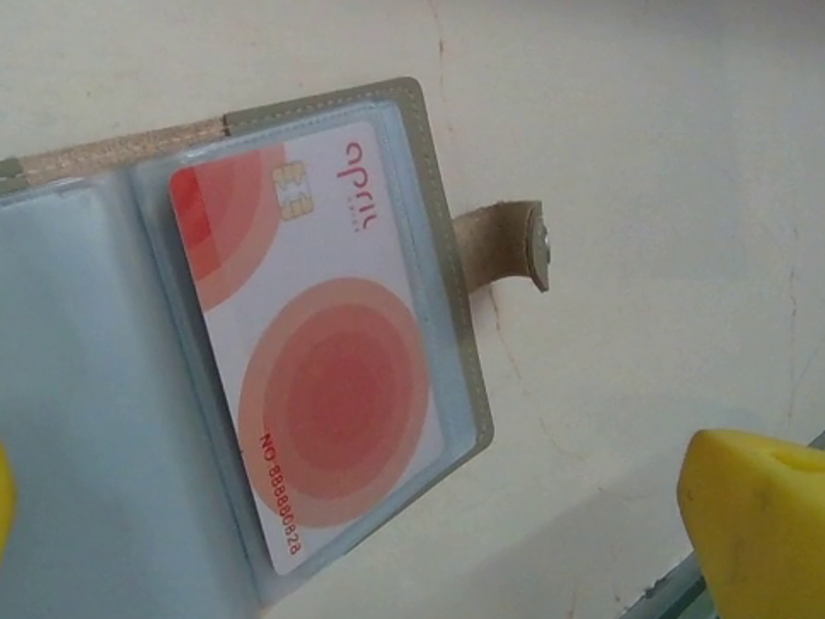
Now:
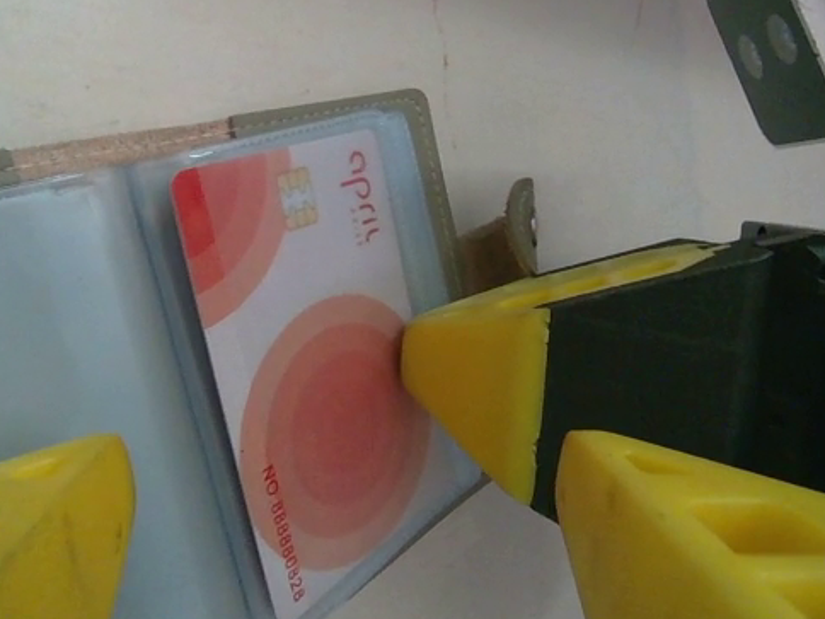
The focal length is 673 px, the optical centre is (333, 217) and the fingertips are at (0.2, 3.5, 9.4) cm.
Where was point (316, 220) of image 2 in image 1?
[311, 210]
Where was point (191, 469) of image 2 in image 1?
[194, 438]
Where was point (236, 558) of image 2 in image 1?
[236, 515]
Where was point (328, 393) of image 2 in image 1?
[326, 367]
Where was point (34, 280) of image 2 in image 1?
[43, 275]
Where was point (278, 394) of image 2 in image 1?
[275, 370]
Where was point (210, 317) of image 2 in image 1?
[209, 302]
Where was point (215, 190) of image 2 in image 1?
[212, 186]
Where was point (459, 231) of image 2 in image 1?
[453, 213]
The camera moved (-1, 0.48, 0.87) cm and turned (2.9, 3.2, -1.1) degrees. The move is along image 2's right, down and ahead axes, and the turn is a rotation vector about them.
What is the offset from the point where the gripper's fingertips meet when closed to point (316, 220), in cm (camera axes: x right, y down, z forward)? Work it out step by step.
In image 1: (311, 210)
Lens distortion: small
Corrected for the turn = (311, 210) rotated by (-2.9, -3.2, 1.1) degrees = (273, 243)
Disparity in x = 273 - 316 = -43 px
Pixels from centre = 273 - 333 = -60 px
Depth = (focal length * move right - pixels from centre * move ahead) / disparity = (673 * (-1) - (-60) * 0.87) / (-43) = (-673 - (-52.2)) / (-43) = -620.8 / (-43) = 14.4 cm
Right of the camera = (x - centre x) * depth / focal length = (316 - 333) * 14.4 / 673 = -0.4 cm
Down from the camera = (y - centre y) * depth / focal length = (220 - 217) * 14.4 / 673 = 0.1 cm
Offset = (right, down, depth) - fingertips = (-0.4, 0.1, 14.4) - (0.2, 3.5, 9.4) = (-0.6, -3.4, 5.0) cm
Would the fingertips close on that exact spot? no
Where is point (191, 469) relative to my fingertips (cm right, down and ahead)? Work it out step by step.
In image 1: (194, 438)
Lens distortion: small
Corrected for the turn = (194, 438) rotated by (-2.9, -3.2, 1.1) degrees = (147, 477)
Disparity in x = 147 - 191 = -44 px
Pixels from centre = 147 - 333 = -186 px
Depth = (focal length * move right - pixels from centre * move ahead) / disparity = (673 * (-1) - (-186) * 0.87) / (-44) = (-673 - (-161.82)) / (-44) = -511.18 / (-44) = 11.6 cm
Right of the camera = (x - centre x) * depth / focal length = (191 - 333) * 11.6 / 673 = -2.4 cm
Down from the camera = (y - centre y) * depth / focal length = (469 - 217) * 11.6 / 673 = 4.3 cm
Offset = (right, down, depth) - fingertips = (-2.4, 4.3, 11.6) - (0.2, 3.5, 9.4) = (-2.6, 0.8, 2.2) cm
Would the fingertips close on that exact spot? no
